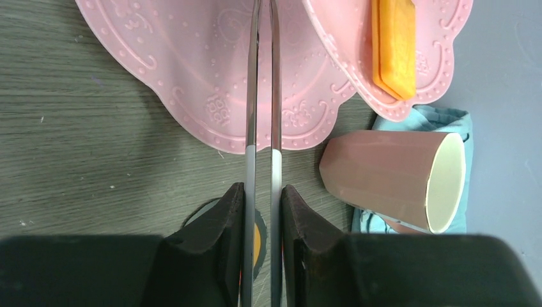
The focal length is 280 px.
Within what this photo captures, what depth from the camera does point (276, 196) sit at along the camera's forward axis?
0.409ft

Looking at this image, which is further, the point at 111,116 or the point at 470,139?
the point at 470,139

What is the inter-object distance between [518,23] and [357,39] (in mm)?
402

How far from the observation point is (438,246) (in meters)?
0.03

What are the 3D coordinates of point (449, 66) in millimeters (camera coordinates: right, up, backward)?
(121, 60, -183)

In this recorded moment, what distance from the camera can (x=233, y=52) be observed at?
8.08 inches

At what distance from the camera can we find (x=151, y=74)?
159 millimetres

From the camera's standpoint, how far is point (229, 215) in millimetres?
99

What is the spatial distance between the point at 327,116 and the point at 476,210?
1.146 feet

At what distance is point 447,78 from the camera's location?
180mm

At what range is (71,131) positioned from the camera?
0.500 ft

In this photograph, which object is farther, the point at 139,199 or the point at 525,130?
the point at 525,130

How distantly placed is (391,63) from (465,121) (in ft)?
1.08

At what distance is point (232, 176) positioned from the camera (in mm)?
223

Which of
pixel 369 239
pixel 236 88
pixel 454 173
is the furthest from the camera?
pixel 454 173

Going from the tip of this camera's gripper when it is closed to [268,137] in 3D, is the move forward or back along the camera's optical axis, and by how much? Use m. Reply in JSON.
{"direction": "forward", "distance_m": 0.071}

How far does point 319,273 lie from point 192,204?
168 millimetres

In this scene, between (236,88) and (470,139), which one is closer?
(236,88)

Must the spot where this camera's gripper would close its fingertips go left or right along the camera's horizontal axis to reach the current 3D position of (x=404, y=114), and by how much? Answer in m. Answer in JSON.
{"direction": "right", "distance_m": 0.077}

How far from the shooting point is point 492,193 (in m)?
0.41

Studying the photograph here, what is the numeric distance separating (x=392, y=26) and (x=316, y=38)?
13.7cm

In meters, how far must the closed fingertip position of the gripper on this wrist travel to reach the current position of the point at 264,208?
0.10

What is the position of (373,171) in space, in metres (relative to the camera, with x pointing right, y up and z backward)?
(0.087, -0.012, -0.228)

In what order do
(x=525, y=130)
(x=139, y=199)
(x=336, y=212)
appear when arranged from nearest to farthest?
(x=139, y=199) → (x=336, y=212) → (x=525, y=130)

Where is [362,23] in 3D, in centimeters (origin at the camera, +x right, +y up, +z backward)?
(4.4, 6.2, -12.9)

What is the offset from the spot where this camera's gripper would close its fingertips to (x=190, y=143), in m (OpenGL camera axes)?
(-0.052, 0.028, -0.048)

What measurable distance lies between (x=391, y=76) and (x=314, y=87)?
13.6 cm
